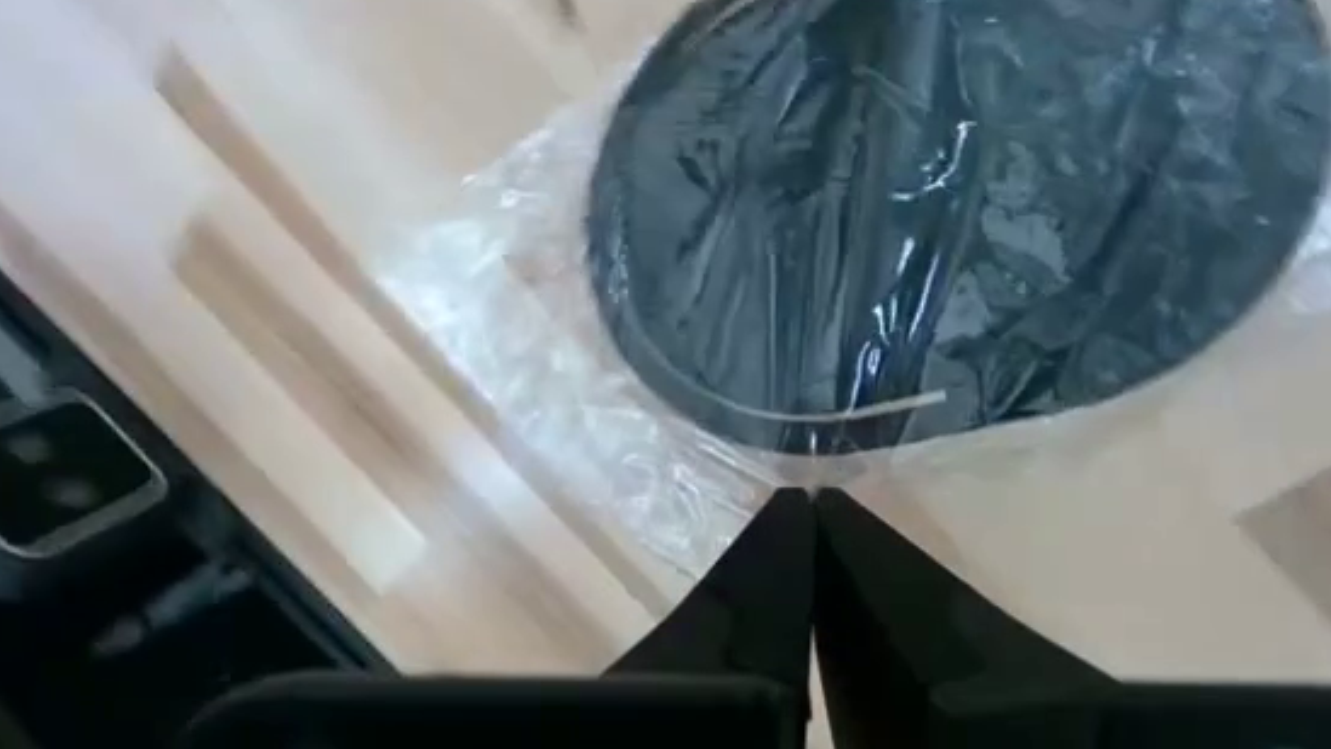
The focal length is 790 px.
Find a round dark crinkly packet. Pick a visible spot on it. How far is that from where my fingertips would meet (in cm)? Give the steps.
Where the fingertips would meet: pixel (811, 519), depth ≈ 10.9 cm
Round dark crinkly packet: pixel (968, 149), depth ≈ 14.8 cm
Ahead = object depth - fingertip depth = 14.8 - 10.9 = 3.9 cm
Right of the fingertips ≈ 3.4 cm
Down from the fingertips ≈ -6.3 cm
Distance = √(ahead² + right² + down²) = √(3.9² + 3.4² + (-6.3)²) = 8.2 cm
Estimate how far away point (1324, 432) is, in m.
0.152
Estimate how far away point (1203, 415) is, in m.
0.157
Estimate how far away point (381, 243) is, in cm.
20.4
